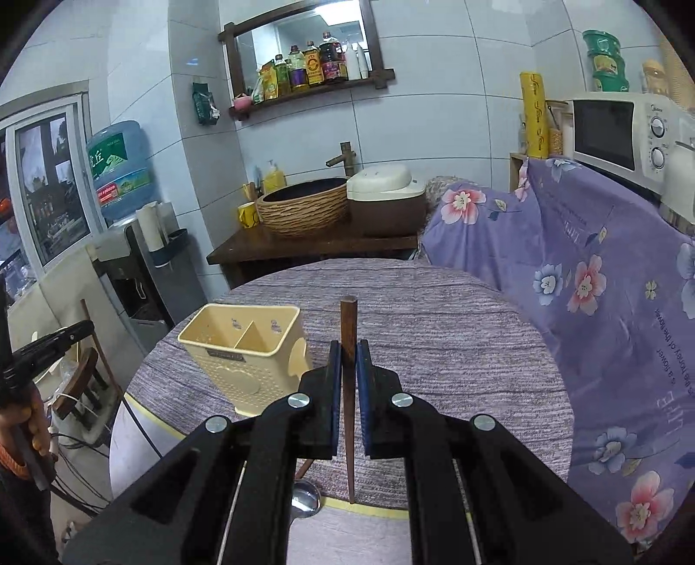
The real-world distance between the surface at <483, 274> and the surface at <251, 353> is approximately 683 mm.
Seen from the camera, the surface at <575, 227> lies at a depth of 544 mm.
The straight-line distance between the surface at <330, 300> and the surface at <575, 227> is 708 mm.
The distance between the camera and the surface at <482, 105> comes out to 867 mm.
